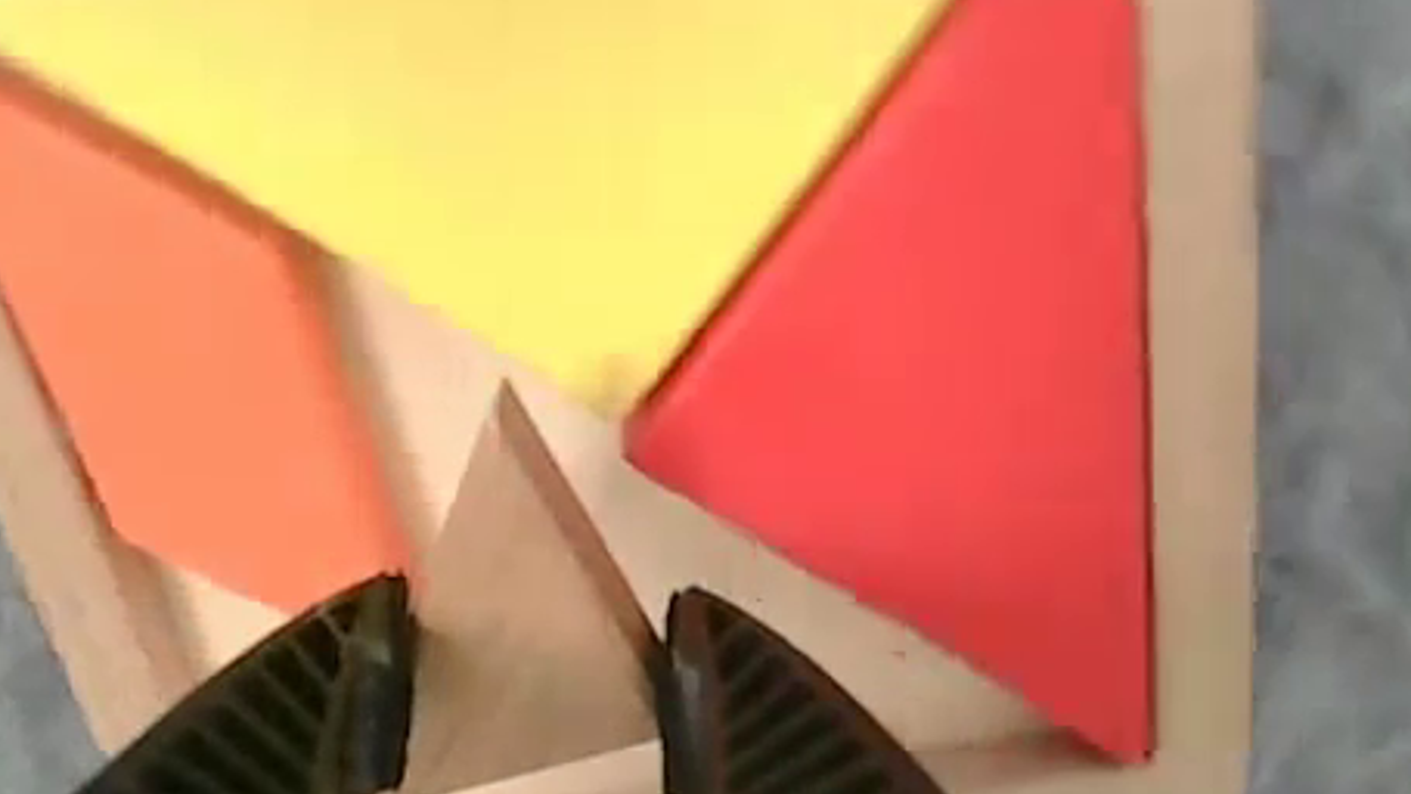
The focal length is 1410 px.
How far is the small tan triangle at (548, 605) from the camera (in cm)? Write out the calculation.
Actual span ≈ 2.0 cm
Edge pixels: (419, 592), (644, 615)
Span in the image = √((644 − 419)² + (615 − 592)²) = 226 px
Distance from the camera = focal length × actual span ÷ span in the image = 1410 × 2.0 ÷ 226 = 12.5 cm
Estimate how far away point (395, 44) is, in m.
0.123
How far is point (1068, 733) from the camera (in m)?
0.162
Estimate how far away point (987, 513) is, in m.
0.145
